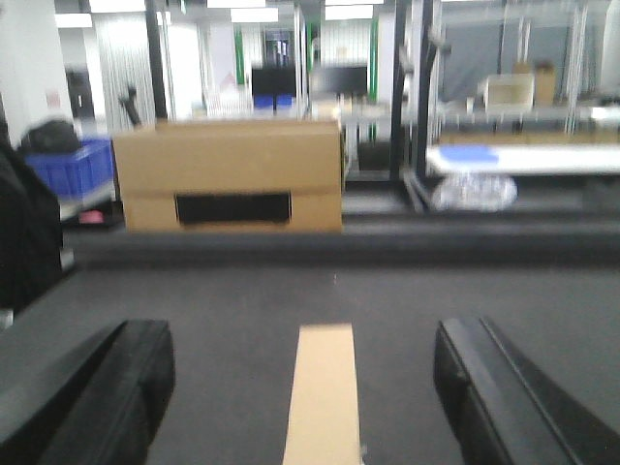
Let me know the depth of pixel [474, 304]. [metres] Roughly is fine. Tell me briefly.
Somewhere near 0.8 m.
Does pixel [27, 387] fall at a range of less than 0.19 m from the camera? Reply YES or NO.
YES
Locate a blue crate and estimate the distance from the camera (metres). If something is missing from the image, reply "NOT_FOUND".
[72, 164], 1.6 m
